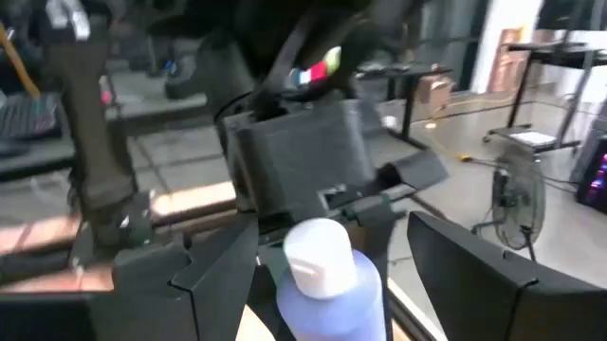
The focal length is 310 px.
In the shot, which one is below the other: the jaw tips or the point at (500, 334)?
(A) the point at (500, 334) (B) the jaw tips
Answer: A
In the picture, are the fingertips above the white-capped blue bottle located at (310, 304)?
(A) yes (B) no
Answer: A
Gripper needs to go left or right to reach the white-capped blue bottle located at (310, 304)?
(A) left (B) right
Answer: A
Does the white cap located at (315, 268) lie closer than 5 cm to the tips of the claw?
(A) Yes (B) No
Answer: A
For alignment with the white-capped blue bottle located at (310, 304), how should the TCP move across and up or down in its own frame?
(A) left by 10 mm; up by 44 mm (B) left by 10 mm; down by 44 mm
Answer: B
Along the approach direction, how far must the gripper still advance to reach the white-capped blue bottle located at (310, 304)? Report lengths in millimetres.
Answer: 7 mm
